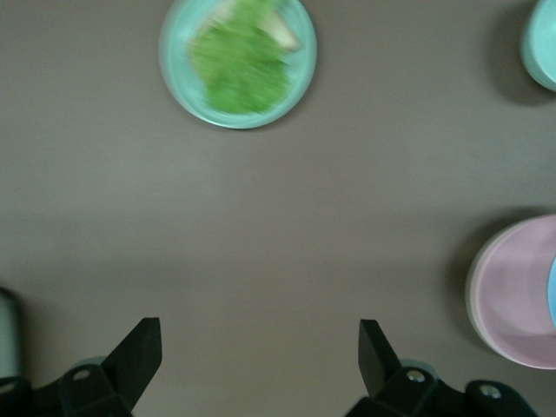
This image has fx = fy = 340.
Camera distance of the pale pink plate seen at (521, 291)? Tell me briefly. -> The distance from the camera to the pale pink plate seen at (521, 291) is 45 cm.
Camera distance of the point at (487, 23)? Tell me briefly. -> The distance from the camera to the point at (487, 23) is 44 cm.
Camera distance of the mint plate seen at (304, 52)? Tell me briefly. -> The distance from the camera to the mint plate seen at (304, 52) is 44 cm.
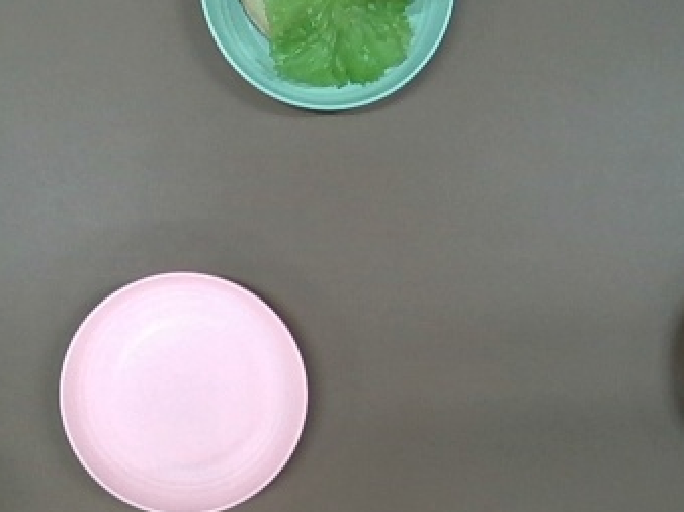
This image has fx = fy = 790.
Camera distance of the point at (29, 484)? Tell me briefly. -> The distance from the camera to the point at (29, 484) is 63 cm.
Camera distance of the pink plate seen at (183, 395)? Tell me briefly. -> The distance from the camera to the pink plate seen at (183, 395) is 64 cm.
Camera distance of the point at (312, 51)? Tell me briefly. -> The distance from the camera to the point at (312, 51) is 63 cm.
